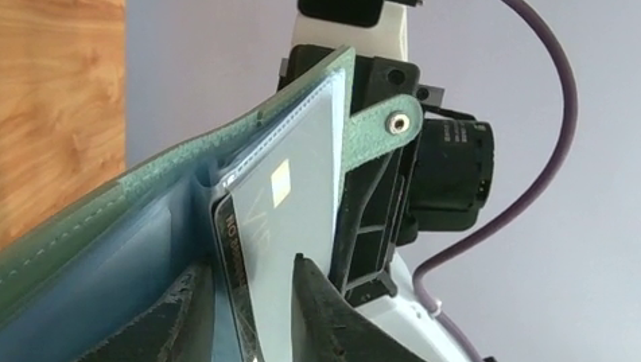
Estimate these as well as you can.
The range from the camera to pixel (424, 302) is 18 in.
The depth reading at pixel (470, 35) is 29 in.
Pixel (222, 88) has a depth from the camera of 29 in.
